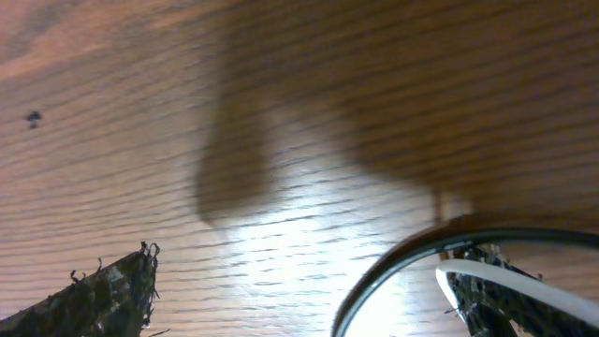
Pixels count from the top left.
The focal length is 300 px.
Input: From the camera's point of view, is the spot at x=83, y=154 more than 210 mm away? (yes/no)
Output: No
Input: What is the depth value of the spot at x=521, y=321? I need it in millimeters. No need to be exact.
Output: 68 mm
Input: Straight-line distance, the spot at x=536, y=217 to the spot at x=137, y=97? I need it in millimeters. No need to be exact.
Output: 132 mm
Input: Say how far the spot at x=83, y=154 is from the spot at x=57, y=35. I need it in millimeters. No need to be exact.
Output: 43 mm
